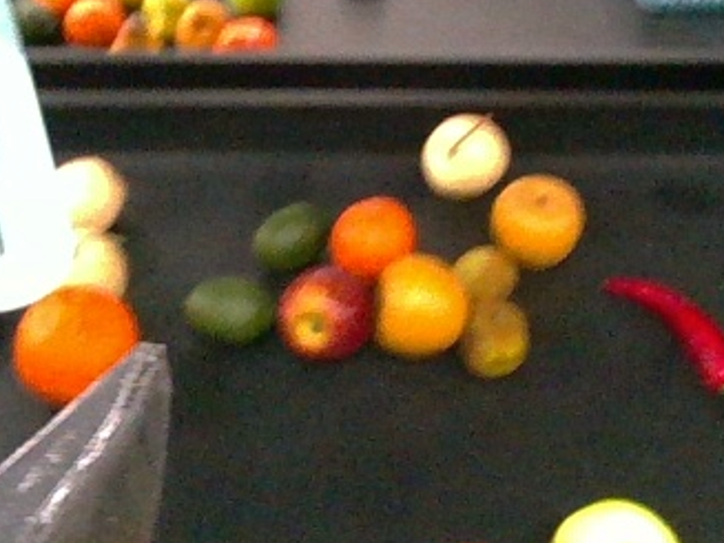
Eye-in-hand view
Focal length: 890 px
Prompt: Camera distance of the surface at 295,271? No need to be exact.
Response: Looks like 0.86 meters.

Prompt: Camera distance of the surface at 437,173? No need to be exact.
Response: Looks like 0.92 meters.

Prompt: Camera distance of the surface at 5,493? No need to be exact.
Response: Looks like 0.08 meters.

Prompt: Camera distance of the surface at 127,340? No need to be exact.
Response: Looks like 0.72 meters.

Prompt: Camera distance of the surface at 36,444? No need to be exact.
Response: Looks like 0.08 meters.

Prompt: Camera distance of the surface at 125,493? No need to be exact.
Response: Looks like 0.09 meters.

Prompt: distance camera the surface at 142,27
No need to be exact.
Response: About 1.14 meters.

